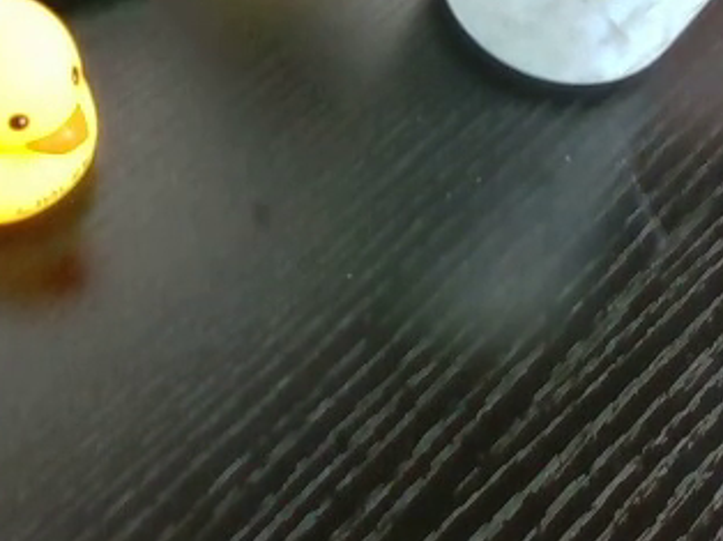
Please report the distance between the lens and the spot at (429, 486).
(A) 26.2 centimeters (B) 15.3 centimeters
A
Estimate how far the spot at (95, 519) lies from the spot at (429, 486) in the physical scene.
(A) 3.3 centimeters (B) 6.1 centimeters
B
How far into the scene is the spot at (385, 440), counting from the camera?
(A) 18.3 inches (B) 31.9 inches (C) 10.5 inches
C
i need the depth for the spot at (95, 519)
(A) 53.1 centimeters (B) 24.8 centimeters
B
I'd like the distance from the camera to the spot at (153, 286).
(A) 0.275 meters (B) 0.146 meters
A
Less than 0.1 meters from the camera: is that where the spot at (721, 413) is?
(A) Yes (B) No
B
